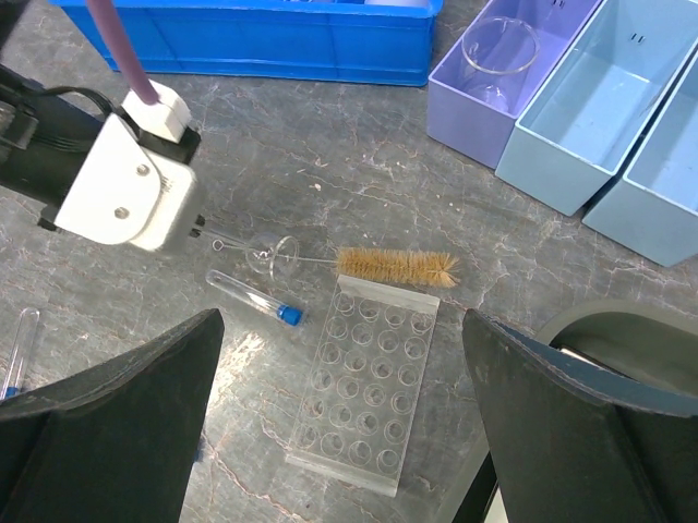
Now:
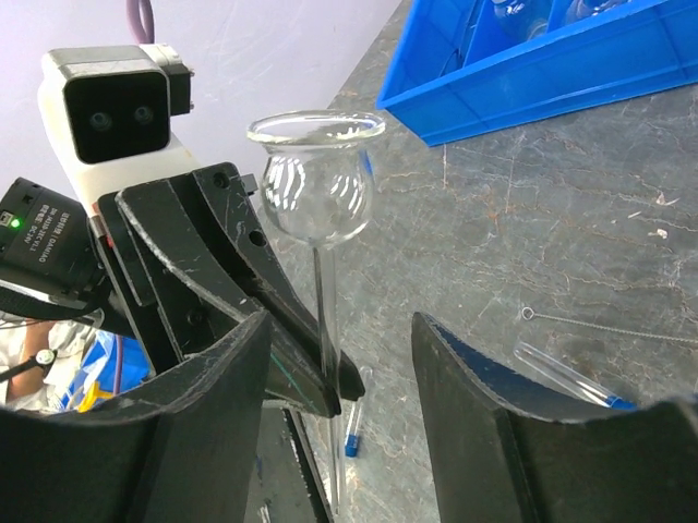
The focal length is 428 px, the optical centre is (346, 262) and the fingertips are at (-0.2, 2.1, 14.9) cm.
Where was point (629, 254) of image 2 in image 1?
[296, 200]
